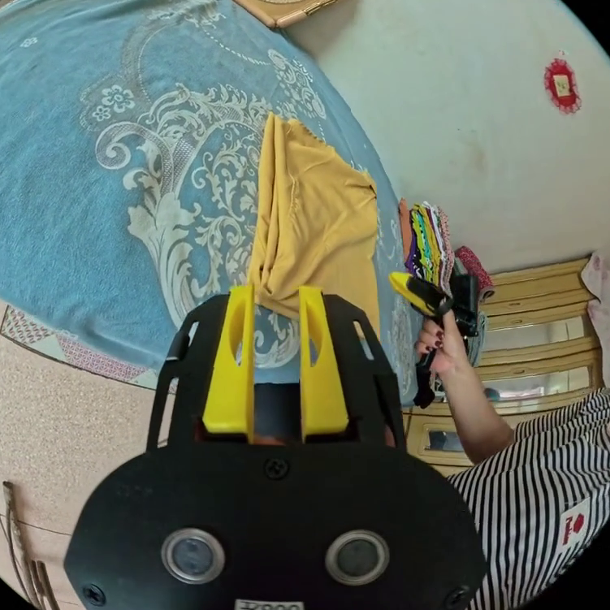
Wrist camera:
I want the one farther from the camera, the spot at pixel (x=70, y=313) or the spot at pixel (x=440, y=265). the spot at pixel (x=440, y=265)
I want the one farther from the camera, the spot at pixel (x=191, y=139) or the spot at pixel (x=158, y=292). the spot at pixel (x=191, y=139)
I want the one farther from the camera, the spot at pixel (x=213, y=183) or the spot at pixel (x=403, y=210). the spot at pixel (x=403, y=210)
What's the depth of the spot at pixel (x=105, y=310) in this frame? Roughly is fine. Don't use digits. eighteen centimetres
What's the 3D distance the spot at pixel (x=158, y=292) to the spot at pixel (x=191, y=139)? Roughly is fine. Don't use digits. twenty-four centimetres
